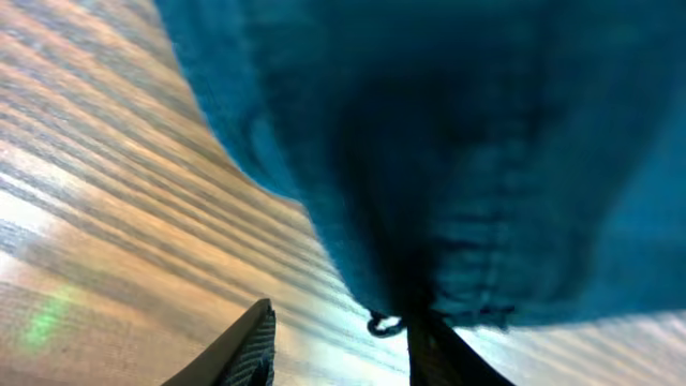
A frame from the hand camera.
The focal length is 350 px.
[request] Checking: how far is the cloth @ 461,139 from my camera right now? Report lengths in mm. Answer in JSON.
[reply] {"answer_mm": 107}
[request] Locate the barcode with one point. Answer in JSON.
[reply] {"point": null}
[request] I'd like to know the distance between the point at 274,103 and the point at 181,307. Report lengths in mm. Answer in JSON.
[reply] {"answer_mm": 94}
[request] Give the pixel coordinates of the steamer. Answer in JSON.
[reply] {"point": null}
